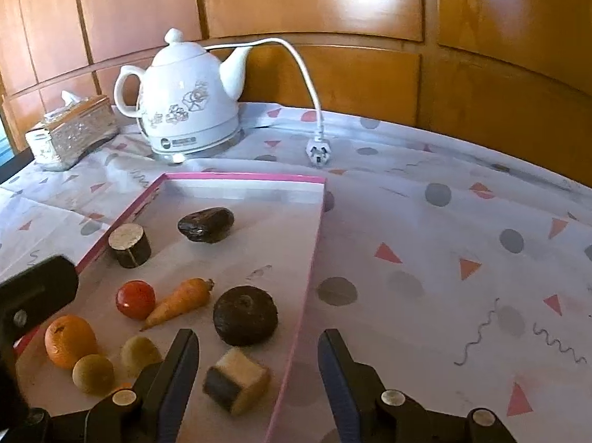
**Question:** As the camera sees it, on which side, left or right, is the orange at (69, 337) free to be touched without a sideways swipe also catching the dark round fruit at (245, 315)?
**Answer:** left

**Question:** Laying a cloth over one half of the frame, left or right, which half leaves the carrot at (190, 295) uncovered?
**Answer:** right

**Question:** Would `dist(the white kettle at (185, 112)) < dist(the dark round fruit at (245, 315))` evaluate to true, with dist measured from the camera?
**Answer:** no

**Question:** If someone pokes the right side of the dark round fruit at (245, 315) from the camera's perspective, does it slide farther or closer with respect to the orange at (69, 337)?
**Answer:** closer

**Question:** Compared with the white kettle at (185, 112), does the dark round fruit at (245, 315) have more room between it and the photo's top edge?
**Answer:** yes

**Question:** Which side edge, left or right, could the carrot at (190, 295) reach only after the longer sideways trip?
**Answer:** right

